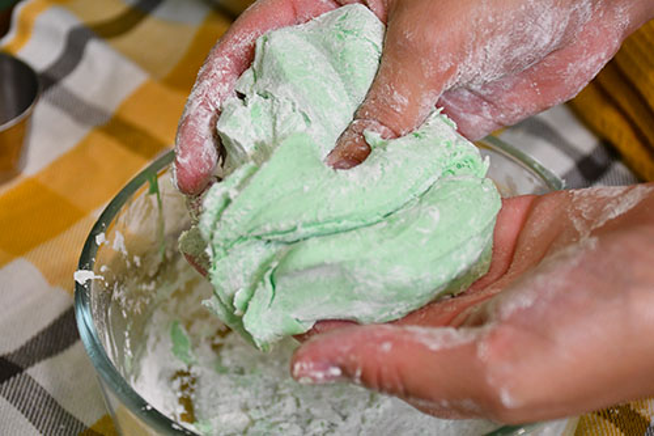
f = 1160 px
In this image, the depth of the green dough in bowl at 325,210 is roughly 44.4 cm.
The real-world width of the green dough in bowl at 325,210 is close to 11.6 cm.
